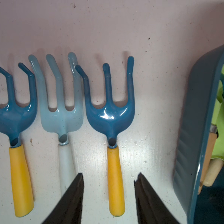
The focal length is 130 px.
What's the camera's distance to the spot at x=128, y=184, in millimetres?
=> approximately 209 mm
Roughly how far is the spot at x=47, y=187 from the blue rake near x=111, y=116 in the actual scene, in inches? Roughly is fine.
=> approximately 6 in
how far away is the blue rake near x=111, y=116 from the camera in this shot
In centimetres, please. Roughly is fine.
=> approximately 18 cm
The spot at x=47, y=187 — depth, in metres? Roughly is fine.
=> approximately 0.20 m
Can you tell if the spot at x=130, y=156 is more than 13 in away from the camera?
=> no
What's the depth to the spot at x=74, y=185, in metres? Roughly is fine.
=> approximately 0.08 m
